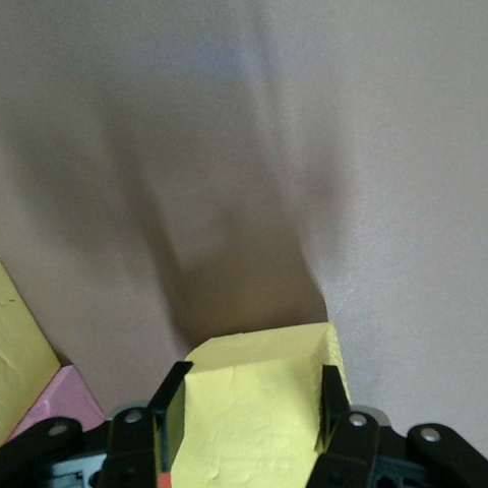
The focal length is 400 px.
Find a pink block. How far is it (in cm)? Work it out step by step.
Location: (66, 397)
Opposite edges: (9, 439), (89, 390)
Size in pixels = sqrt((89 - 9)**2 + (439 - 390)**2) = 94 px
True size ~ 4.5 cm
Depth = focal length * true size / size in pixels = 400 * 4.5 / 94 = 19.1 cm
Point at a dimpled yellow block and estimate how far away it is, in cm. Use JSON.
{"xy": [5, 363], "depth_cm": 17.0}
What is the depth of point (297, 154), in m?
0.169
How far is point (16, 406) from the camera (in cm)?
17.0
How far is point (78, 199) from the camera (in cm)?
17.3
